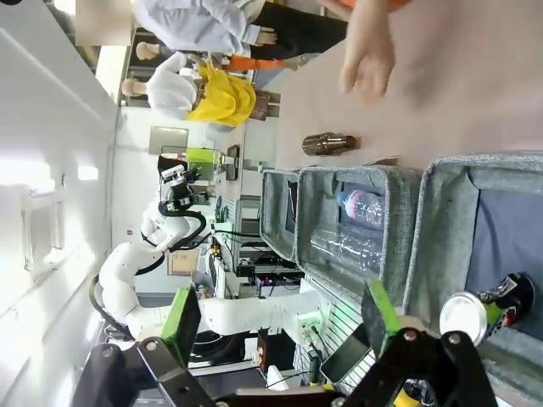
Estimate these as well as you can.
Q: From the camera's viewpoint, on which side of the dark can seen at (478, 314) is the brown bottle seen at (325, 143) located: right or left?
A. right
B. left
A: B
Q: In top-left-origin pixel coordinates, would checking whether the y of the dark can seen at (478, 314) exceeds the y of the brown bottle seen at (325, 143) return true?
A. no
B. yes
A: B
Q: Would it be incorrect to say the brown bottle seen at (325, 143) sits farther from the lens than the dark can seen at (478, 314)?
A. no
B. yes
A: A
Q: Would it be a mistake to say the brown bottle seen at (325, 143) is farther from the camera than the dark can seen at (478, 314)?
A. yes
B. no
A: B
